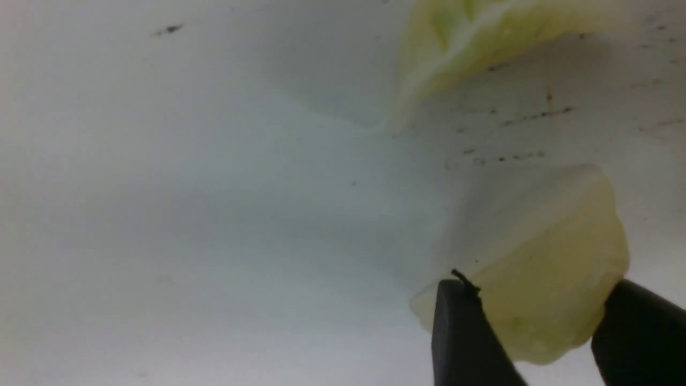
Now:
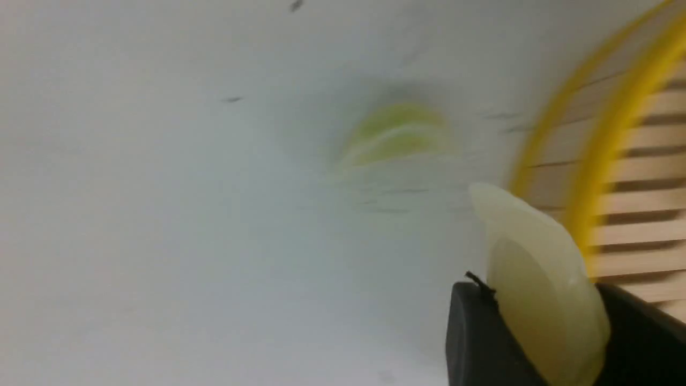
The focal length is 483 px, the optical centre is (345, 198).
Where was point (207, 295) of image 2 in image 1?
[260, 337]
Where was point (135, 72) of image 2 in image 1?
out of view
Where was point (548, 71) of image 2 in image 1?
out of view
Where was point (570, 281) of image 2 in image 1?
moved
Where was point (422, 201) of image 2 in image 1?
[612, 118]
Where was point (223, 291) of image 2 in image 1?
[284, 328]
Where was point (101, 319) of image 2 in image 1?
out of view
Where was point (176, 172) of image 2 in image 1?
[157, 157]
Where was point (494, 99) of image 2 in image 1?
out of view
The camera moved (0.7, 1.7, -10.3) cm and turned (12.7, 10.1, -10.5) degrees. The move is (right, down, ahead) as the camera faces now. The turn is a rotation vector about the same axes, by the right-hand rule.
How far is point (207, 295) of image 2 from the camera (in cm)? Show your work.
In image 1: (260, 337)
Lens distortion: small
Corrected for the turn = (260, 337) rotated by (-12.7, -10.1, 10.5) degrees = (117, 445)
Parallax in y = 445 − 295 = 150 px
Pixels from centre = 445 − 198 = 247 px
Depth = (focal length × move down − pixels from centre × move ahead) / parallax = (483 × 1.7 − 247 × (-10.3)) / 150 = (821.1 − (-2544.1)) / 150 = 3365.2 / 150 = 22.4 cm
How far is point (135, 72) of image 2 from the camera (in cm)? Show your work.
In image 1: out of view, so can't triangulate
Depth by eye ≈ 21.2 cm
